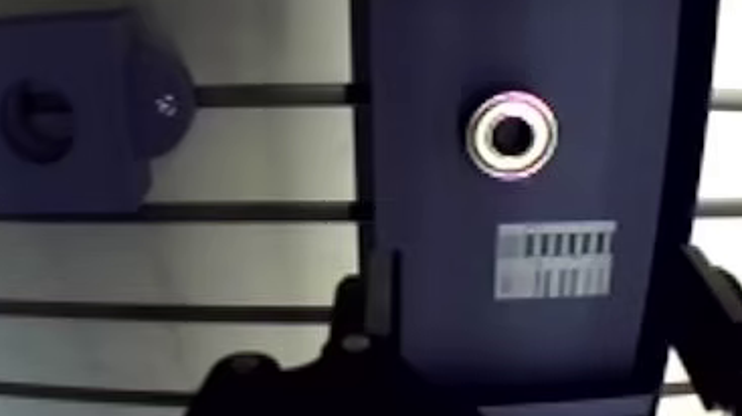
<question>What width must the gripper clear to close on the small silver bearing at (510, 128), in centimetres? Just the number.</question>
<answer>4</answer>
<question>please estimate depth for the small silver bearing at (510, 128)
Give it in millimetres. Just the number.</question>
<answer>297</answer>
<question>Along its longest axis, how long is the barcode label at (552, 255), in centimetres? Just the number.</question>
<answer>5</answer>
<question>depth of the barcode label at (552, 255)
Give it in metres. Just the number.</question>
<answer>0.32</answer>
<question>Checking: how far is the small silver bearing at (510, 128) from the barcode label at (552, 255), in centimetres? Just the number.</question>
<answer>6</answer>
